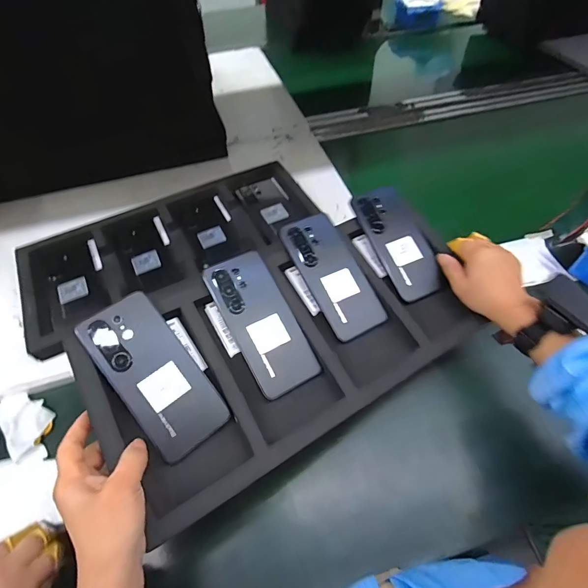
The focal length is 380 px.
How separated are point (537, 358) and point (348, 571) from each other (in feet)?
1.048

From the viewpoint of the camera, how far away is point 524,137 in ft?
3.532

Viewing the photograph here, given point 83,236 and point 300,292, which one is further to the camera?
point 83,236

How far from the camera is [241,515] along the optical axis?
46.0 centimetres

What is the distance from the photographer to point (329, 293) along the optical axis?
1.591ft

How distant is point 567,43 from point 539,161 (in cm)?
46.3

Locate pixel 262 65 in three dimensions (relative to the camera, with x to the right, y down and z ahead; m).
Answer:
(-0.089, -0.654, 1.088)

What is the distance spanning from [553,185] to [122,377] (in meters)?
1.173

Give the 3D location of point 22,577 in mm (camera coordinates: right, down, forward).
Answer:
(-247, 257, 345)

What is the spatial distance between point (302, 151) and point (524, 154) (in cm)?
71.8

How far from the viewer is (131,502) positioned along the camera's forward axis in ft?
1.051

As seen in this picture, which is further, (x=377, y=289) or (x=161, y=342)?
(x=377, y=289)

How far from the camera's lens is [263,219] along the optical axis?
676 mm

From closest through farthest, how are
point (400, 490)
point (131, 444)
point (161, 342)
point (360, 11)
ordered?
1. point (131, 444)
2. point (161, 342)
3. point (400, 490)
4. point (360, 11)

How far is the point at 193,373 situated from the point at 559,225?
0.671 meters

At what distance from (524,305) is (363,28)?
3.800 ft

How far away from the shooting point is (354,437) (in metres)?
0.478

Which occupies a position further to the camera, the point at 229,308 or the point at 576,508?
the point at 576,508

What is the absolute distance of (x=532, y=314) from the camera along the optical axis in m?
0.439

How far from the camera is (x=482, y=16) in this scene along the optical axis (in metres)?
1.270

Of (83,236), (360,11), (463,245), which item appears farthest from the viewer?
(360,11)

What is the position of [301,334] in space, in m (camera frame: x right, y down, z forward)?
(0.008, 0.048, 0.453)

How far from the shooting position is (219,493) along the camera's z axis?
0.370 m
